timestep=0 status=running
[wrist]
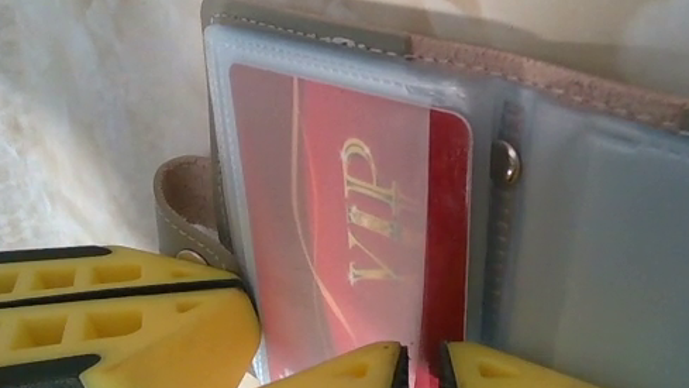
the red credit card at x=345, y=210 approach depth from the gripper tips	15 mm
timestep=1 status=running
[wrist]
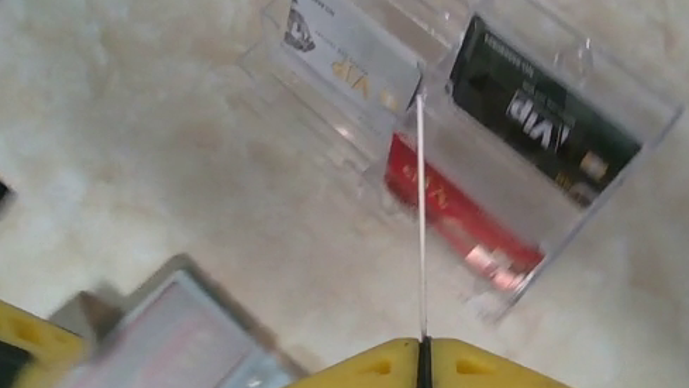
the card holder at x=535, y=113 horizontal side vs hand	Right
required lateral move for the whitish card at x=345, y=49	Left
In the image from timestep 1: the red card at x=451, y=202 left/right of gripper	Right
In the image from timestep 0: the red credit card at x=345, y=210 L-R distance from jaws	14 mm to the left
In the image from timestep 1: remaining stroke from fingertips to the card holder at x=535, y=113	165 mm
